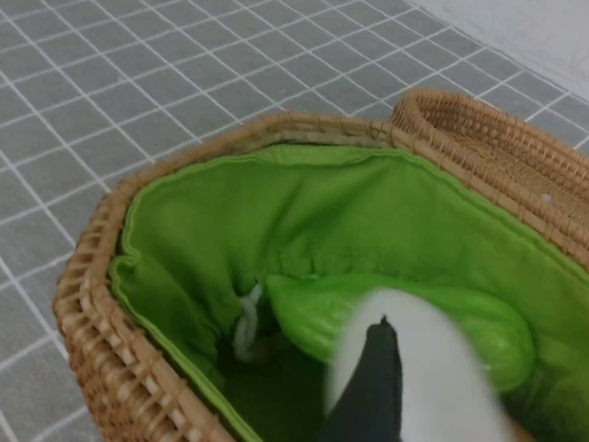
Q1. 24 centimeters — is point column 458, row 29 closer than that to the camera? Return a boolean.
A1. False

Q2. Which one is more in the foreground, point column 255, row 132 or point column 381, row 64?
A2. point column 255, row 132

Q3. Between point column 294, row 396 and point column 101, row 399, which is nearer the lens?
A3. point column 101, row 399

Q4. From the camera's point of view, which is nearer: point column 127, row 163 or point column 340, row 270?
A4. point column 340, row 270

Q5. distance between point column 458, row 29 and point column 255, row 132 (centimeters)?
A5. 42.9

